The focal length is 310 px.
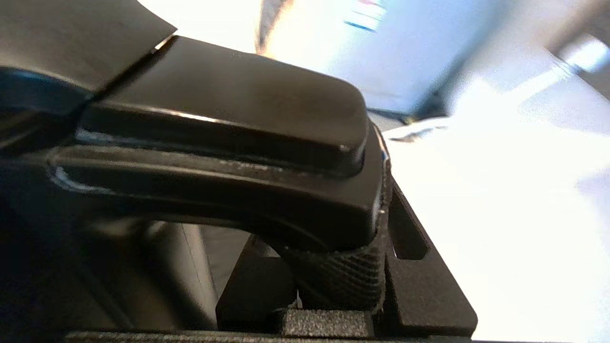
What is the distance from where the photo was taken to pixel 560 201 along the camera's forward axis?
18.25 inches

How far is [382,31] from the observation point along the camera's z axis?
48.3 centimetres

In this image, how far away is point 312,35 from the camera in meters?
0.454

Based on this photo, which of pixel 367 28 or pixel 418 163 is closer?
pixel 367 28

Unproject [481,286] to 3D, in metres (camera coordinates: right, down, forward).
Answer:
(0.282, 0.180, 0.489)

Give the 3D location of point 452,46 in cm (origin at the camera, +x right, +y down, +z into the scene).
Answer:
(26.2, -22.7, 54.3)

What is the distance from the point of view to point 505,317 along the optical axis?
0.469m

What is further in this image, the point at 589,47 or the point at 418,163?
the point at 418,163

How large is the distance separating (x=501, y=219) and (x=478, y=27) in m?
0.335

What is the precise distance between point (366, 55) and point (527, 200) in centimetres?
36.0

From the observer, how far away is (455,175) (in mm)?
607

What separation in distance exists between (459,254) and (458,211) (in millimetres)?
97

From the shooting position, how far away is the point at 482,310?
0.459 meters

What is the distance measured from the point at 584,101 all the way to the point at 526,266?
0.267m

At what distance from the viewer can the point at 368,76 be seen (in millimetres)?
558

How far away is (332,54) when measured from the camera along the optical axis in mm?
493

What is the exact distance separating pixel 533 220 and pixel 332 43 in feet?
1.416

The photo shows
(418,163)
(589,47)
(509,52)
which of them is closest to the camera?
(589,47)

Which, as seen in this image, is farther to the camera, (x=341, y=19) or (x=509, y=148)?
(x=509, y=148)

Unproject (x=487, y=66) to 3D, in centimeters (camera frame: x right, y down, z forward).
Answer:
(33.2, -19.7, 55.7)

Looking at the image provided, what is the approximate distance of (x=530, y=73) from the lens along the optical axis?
499mm

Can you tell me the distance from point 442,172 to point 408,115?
148 mm

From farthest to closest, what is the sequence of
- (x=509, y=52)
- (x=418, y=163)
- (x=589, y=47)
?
(x=418, y=163) → (x=509, y=52) → (x=589, y=47)
